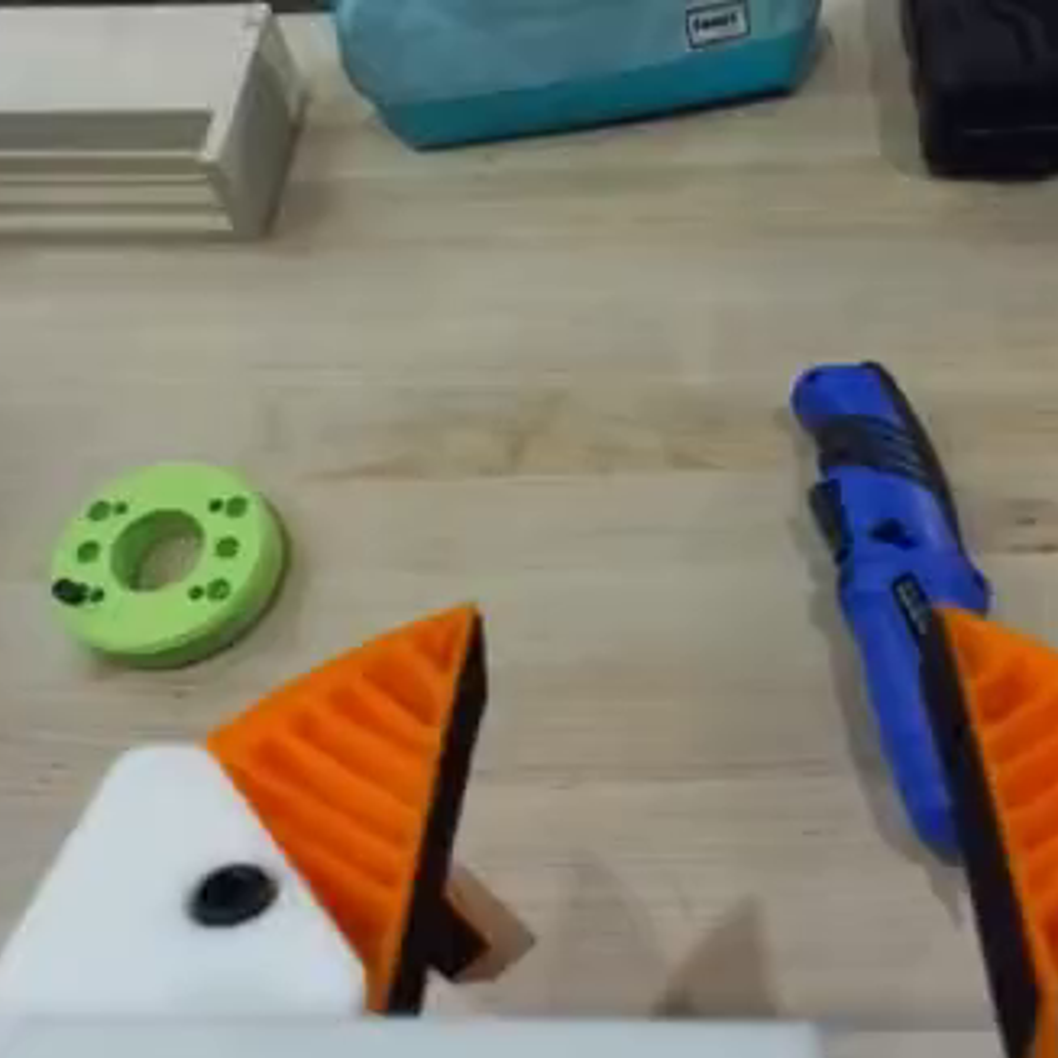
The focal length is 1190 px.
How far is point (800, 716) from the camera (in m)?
0.452
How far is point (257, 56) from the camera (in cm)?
57.5
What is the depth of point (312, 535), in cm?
50.0
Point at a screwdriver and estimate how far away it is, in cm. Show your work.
Position in the image: (884, 567)
Edges: (845, 625), (989, 586)
Apparent size = √((989 − 845)² + (625 − 586)²) = 149 px
True size ≈ 5.5 cm
Depth = focal length × true size / apparent size = 1190 × 5.5 / 149 = 43.9 cm
